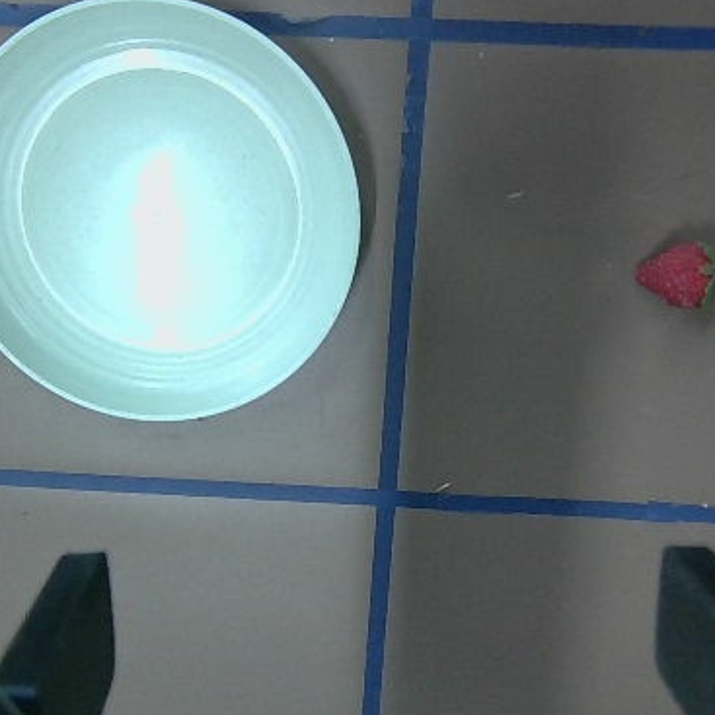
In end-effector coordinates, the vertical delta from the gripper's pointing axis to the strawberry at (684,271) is 1.8 centimetres up.
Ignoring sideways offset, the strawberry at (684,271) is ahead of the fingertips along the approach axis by 26.8 centimetres.
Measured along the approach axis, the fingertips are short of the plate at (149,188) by 29.2 centimetres.
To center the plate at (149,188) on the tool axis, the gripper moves 9.9 centimetres to the left and 5.5 centimetres up.
